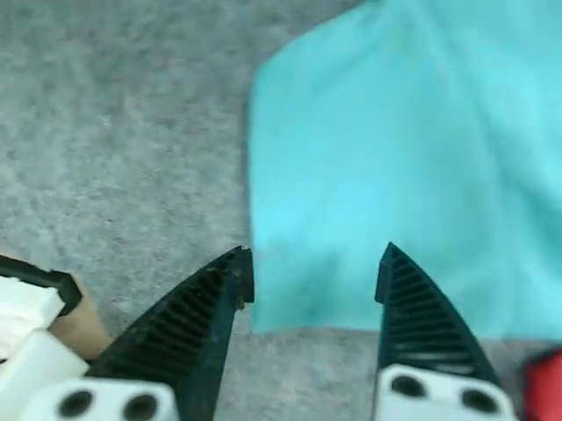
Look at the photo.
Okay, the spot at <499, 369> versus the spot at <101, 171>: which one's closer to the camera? That's the spot at <101, 171>.
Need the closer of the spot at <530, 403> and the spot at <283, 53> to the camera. Closer: the spot at <283, 53>
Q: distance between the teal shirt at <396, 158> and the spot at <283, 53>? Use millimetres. It comes to 54 mm.
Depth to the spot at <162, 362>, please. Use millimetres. 85 mm from the camera.
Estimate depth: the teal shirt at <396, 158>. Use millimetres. About 143 mm.
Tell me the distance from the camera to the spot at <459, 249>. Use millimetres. I'd say 159 mm.
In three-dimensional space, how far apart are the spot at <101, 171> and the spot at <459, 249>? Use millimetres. My estimate is 140 mm.
